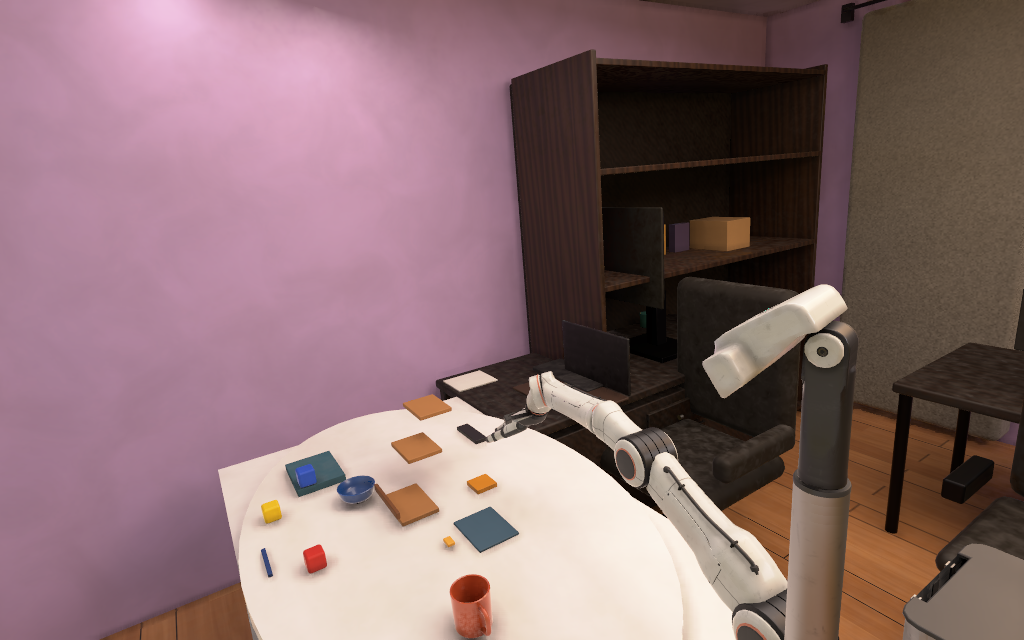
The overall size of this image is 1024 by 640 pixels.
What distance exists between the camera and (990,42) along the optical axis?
275.5 centimetres

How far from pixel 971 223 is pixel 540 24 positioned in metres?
2.598

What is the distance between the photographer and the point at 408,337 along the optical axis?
2.800m

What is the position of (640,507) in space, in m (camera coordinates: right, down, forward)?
(0.378, 0.552, 1.590)

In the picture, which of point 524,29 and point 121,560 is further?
point 524,29

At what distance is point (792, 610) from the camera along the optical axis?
591 millimetres

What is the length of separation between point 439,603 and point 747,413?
5.411 ft

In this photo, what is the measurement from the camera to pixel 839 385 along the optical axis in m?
0.507

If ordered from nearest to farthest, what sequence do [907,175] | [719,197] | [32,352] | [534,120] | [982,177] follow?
[32,352] < [534,120] < [982,177] < [907,175] < [719,197]

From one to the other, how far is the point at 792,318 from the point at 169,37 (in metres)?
2.461

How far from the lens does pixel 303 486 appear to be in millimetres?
1797

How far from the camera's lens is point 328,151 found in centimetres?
243.5

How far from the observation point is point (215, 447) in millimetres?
2397

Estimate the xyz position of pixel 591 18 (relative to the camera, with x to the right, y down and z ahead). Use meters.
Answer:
(0.451, -1.709, 3.061)

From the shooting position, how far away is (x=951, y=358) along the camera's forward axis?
2.559 metres

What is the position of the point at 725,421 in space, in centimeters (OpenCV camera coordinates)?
(98.6, 46.9, 249.4)

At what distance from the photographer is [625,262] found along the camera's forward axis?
2833mm

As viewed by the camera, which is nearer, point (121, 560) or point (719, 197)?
point (121, 560)

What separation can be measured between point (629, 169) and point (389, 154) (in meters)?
1.139

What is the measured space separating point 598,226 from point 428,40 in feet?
3.991

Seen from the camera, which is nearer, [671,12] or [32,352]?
[32,352]

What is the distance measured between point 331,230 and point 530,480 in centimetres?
148.9

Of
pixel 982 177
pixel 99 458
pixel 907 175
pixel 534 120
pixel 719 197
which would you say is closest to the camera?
pixel 99 458
